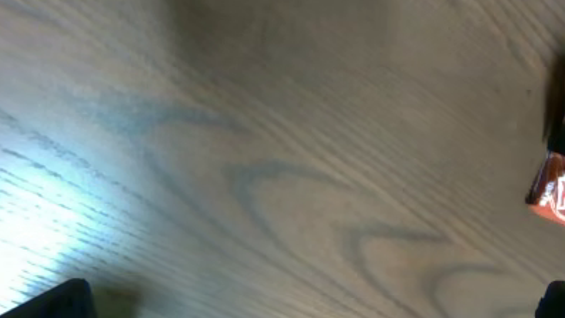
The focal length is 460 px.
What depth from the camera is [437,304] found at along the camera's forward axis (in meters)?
0.433

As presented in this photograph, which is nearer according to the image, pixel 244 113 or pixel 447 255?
pixel 244 113

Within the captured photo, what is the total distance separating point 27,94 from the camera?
306 mm

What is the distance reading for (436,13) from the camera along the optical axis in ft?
1.272

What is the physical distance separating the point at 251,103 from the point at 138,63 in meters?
0.084

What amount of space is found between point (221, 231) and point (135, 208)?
0.212 ft

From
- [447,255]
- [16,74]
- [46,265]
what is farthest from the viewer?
[447,255]

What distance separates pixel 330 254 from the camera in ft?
1.283

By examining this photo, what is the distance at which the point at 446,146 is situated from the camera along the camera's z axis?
0.410m

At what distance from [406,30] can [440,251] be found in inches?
8.05

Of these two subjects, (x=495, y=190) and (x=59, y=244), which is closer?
(x=59, y=244)

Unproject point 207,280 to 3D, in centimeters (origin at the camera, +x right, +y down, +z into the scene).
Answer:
(-5.7, 9.2, 36.1)

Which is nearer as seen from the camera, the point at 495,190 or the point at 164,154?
the point at 164,154

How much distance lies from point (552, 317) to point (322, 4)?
0.308 metres

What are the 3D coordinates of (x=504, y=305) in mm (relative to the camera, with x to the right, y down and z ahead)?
(227, 150, 461)

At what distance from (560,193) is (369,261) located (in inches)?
8.34

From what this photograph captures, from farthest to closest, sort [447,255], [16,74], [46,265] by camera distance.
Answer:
[447,255] > [46,265] > [16,74]

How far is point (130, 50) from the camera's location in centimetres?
32.0

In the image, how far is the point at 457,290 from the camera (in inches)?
17.28

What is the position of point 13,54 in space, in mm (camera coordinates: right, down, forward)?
(-170, -66, 301)

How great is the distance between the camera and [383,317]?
417mm

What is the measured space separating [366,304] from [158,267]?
0.182 m

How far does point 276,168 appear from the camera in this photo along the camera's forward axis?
0.365 m
